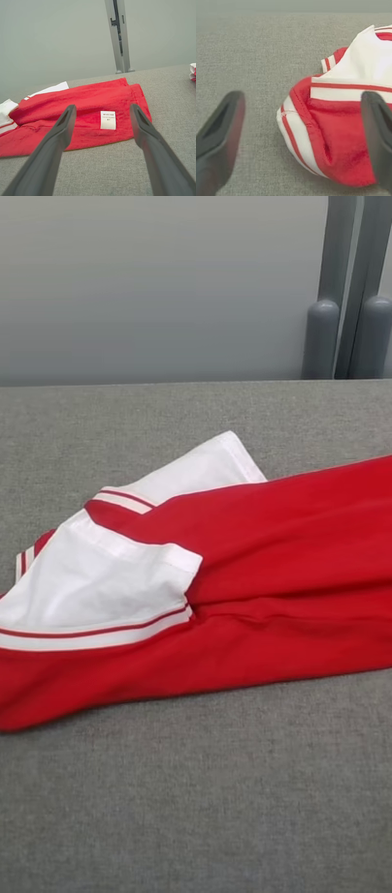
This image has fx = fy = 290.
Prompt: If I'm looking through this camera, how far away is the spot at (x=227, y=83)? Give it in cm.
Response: about 29.2 cm

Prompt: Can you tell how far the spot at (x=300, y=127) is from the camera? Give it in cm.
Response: about 20.5 cm

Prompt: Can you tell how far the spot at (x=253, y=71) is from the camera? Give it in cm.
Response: about 30.7 cm

